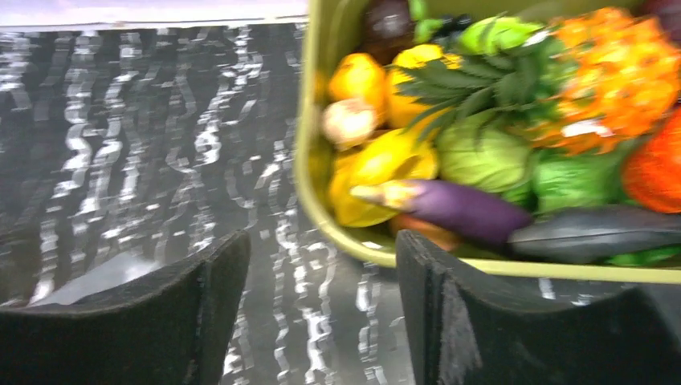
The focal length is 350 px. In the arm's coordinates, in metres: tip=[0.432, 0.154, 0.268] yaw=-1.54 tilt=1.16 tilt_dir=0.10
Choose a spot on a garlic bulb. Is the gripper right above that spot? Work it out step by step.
Garlic bulb: at (351, 119)
Going straight down, the gripper lands at: (364, 271)
Error right in the picture: about 0.003 m
Error up in the picture: about 0.109 m
Picture right, in the arm's axes = (cos(yaw), sin(yaw)) = (cos(-1.54), sin(-1.54)) = (0.031, -1.000)
Picture up, in the arm's axes = (-sin(yaw), cos(yaw)) = (1.000, 0.031)
Move = error right * picture right + error up * picture up = 0.003 * (0.031, -1.000) + 0.109 * (1.000, 0.031) = (0.109, 0.000) m
New position = tip + move = (0.432, 0.154) + (0.109, 0.000) = (0.541, 0.154) m
Length of the move = sqrt(0.109^2 + 0.000^2) = 0.109 m
Lined up (within 0.02 m)? 0.109 >= 0.02, so no
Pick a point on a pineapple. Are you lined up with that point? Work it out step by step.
Pineapple: at (577, 90)
Going straight down, the gripper lands at: (364, 271)
Error right in the picture: about 0.160 m
Error up in the picture: about 0.107 m
Picture right, in the arm's axes = (cos(yaw), sin(yaw)) = (cos(-1.54), sin(-1.54)) = (0.031, -1.000)
Picture up, in the arm's axes = (-sin(yaw), cos(yaw)) = (1.000, 0.031)
Move = error right * picture right + error up * picture up = 0.160 * (0.031, -1.000) + 0.107 * (1.000, 0.031) = (0.112, -0.157) m
New position = tip + move = (0.432, 0.154) + (0.112, -0.157) = (0.544, -0.003) m
Length of the move = sqrt(0.112^2 + (-0.157)^2) = 0.193 m
Lined up (within 0.02 m)? 0.193 >= 0.02, so no
